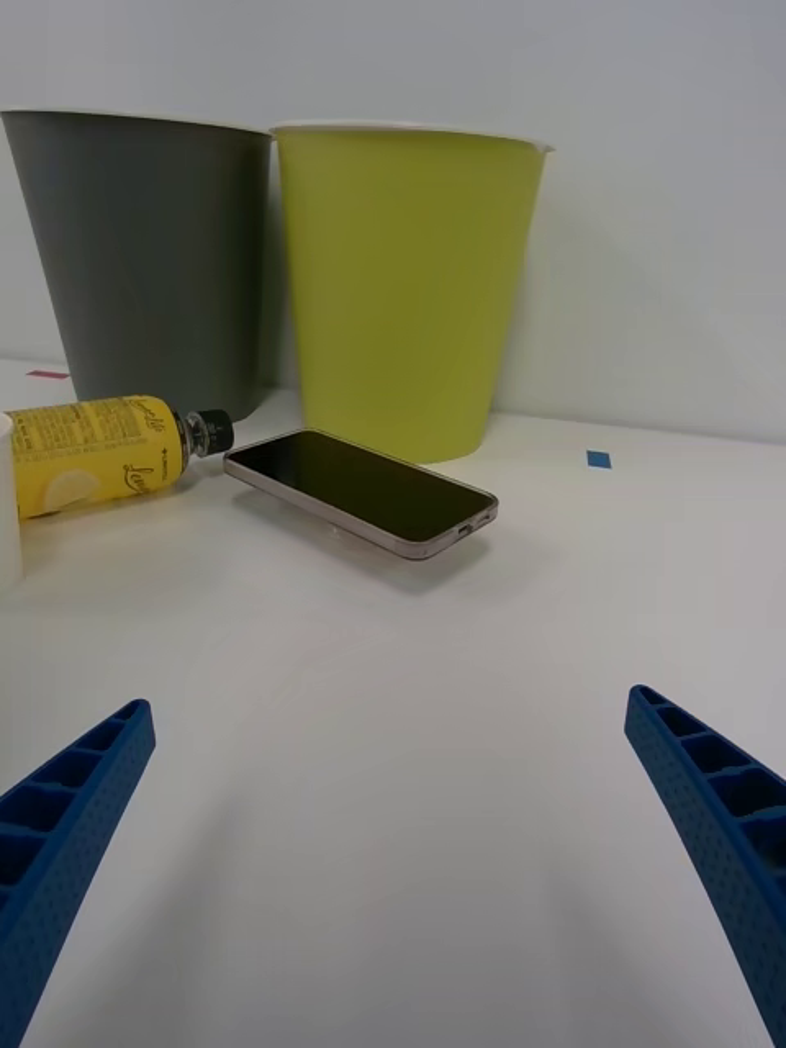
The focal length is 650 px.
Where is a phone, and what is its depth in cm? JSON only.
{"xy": [362, 488], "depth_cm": 37.0}
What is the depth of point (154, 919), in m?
0.19
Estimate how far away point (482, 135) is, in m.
0.39
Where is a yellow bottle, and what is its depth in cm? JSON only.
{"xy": [99, 456], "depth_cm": 38.2}
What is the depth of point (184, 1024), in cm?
16.4
